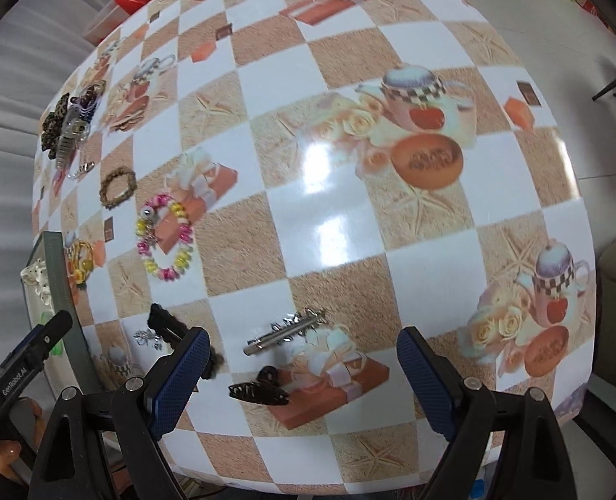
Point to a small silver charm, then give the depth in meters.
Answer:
(147,337), 0.205 meters

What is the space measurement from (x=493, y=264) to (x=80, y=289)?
43.5 cm

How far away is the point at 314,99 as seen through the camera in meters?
0.173

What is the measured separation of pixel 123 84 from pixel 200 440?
44.2cm

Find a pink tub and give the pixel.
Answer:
(115, 12)

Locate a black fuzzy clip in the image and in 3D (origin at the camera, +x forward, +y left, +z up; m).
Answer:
(169, 327), at (0.192, 0.118, -0.065)

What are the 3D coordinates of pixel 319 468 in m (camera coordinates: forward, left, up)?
(0.162, -0.011, -0.186)

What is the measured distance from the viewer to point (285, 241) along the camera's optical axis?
0.176m

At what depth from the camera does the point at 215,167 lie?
19.0 cm

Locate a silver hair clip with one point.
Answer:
(285, 331)

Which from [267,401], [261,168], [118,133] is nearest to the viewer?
[267,401]

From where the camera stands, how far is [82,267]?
0.226 m

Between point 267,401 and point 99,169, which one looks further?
point 99,169

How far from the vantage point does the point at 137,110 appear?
21.5 cm

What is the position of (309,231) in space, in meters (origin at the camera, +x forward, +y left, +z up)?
(0.173, -0.001, 0.012)

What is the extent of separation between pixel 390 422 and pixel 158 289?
222 millimetres

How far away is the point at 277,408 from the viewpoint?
0.173 metres

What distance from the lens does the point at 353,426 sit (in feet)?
0.521

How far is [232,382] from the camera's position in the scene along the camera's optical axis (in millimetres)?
182

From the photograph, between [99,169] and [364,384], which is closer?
[364,384]

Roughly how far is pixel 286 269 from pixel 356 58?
179 mm
